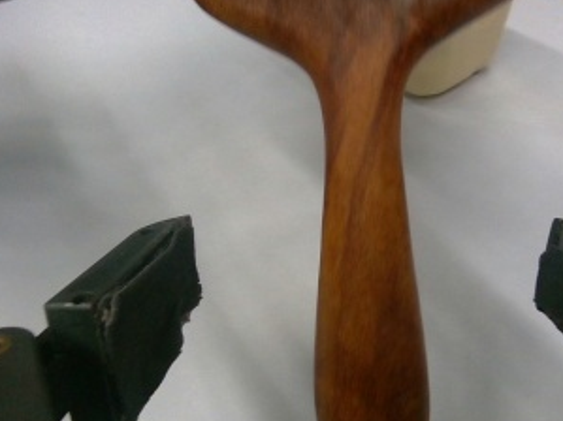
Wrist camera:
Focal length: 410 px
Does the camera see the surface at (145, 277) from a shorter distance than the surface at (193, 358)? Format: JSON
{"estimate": true}
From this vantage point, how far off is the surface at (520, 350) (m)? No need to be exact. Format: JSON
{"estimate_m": 0.17}
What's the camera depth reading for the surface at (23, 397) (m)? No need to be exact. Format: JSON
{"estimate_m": 0.05}
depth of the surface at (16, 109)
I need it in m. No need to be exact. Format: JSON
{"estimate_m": 0.32}
